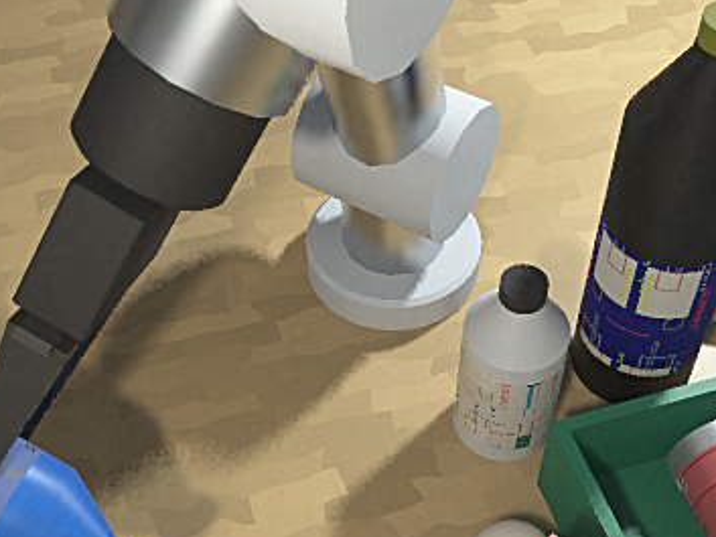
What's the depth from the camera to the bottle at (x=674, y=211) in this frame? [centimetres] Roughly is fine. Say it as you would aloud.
Seventy-one centimetres
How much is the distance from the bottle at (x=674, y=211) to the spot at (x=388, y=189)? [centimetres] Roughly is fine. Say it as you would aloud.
Nineteen centimetres
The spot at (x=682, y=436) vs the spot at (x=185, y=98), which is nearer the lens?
The spot at (x=185, y=98)
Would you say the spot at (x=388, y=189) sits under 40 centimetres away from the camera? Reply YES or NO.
NO
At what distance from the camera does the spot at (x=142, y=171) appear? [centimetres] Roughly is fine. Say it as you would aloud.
Forty-four centimetres
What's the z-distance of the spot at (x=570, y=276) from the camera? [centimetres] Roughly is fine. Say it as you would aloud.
Ninety-four centimetres
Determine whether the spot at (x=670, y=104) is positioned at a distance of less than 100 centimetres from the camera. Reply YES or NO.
YES
